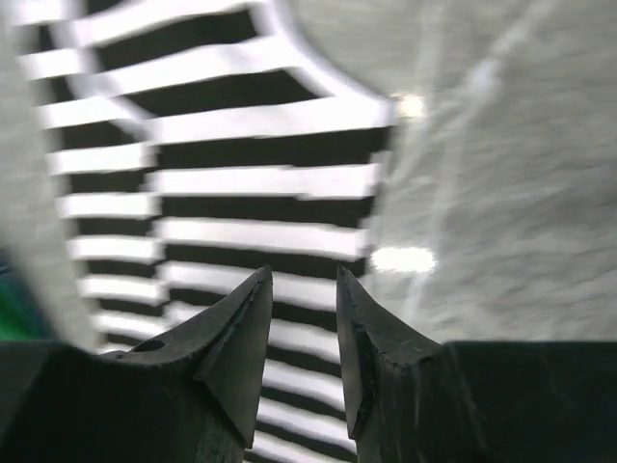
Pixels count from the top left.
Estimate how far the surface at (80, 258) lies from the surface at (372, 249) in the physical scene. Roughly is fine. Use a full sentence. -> The distance of the surface at (372, 249) from the surface at (80, 258) is about 30 centimeters.
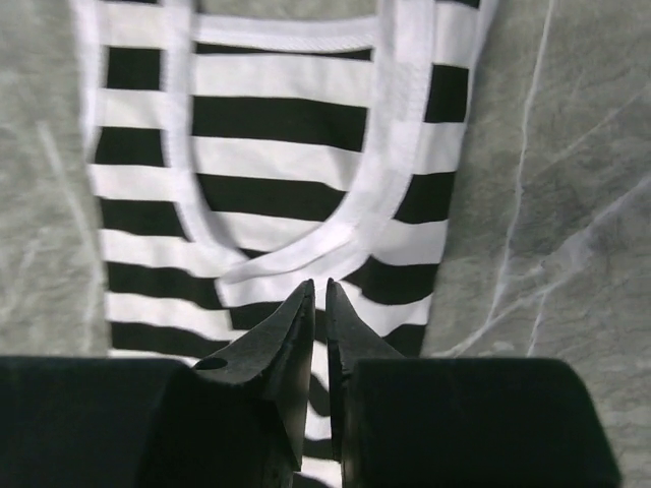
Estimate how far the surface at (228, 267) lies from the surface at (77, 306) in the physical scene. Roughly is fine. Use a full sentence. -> The distance of the surface at (77, 306) from the surface at (228, 267) is about 13 centimeters.
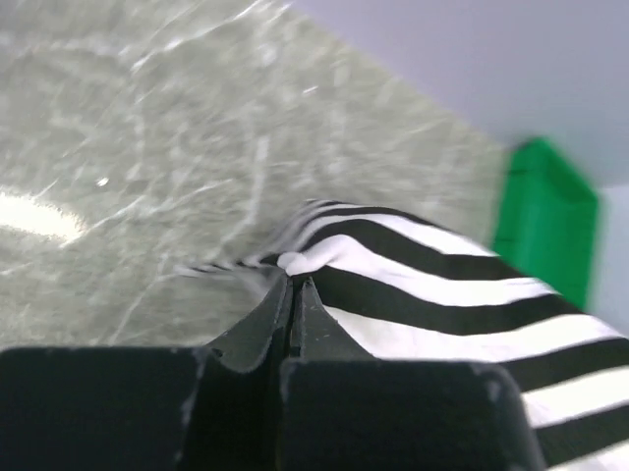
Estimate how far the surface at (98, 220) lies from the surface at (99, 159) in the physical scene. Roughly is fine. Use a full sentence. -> The distance of the surface at (99, 159) from the surface at (98, 220) is about 5 centimeters.
